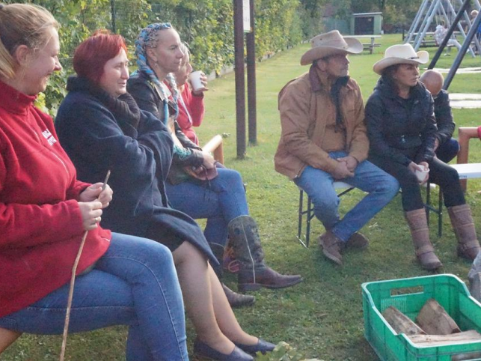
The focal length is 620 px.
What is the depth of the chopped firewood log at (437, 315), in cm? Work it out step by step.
Edge pixels: (427, 300), (458, 332)
Physical size ≈ 20.9 cm
Size in pixels = √((458 − 427)² + (332 − 300)²) = 45 px
Distance = focal length × physical size ÷ size in pixels = 620 × 20.9 ÷ 45 = 288.0 cm
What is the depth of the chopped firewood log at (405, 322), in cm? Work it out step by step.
Edge pixels: (390, 306), (423, 334)
Physical size ≈ 20.2 cm
Size in pixels = √((423 − 390)² + (334 − 306)²) = 43 px
Distance = focal length × physical size ÷ size in pixels = 620 × 20.2 ÷ 43 = 291.3 cm
